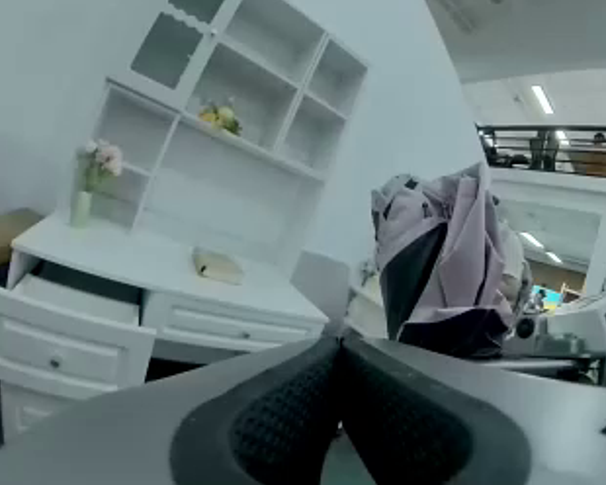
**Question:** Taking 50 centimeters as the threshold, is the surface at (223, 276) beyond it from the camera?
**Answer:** Yes.

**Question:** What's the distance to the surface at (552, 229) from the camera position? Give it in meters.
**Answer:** 3.829 meters.

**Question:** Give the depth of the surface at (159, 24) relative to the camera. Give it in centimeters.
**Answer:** 89.0 centimeters.

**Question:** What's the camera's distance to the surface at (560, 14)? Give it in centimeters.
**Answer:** 240.2 centimeters.

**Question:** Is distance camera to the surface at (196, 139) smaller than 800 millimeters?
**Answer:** No.

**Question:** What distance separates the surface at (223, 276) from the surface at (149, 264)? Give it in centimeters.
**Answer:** 26.8 centimeters.

